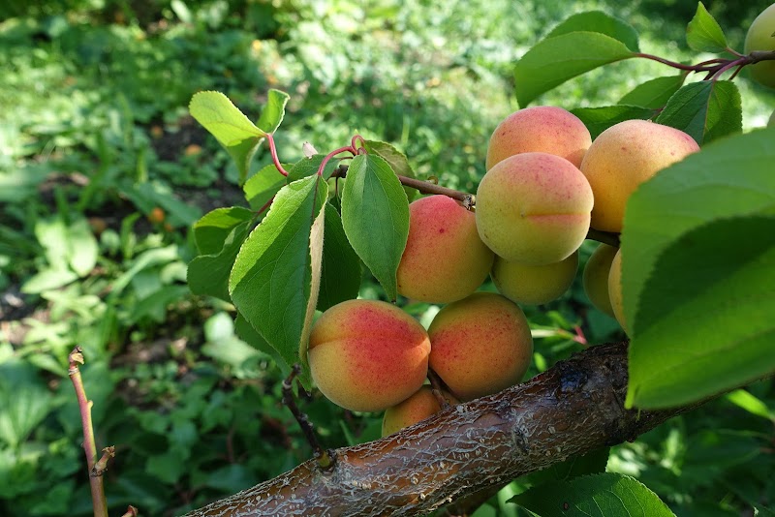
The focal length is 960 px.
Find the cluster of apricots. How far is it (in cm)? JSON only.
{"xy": [498, 246], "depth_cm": 34.6}
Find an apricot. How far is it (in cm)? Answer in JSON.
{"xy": [368, 354], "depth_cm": 36.9}
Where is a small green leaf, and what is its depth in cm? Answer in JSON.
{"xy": [283, 268], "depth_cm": 36.4}
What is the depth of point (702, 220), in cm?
26.1
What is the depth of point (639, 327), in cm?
26.5
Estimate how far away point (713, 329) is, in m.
0.262
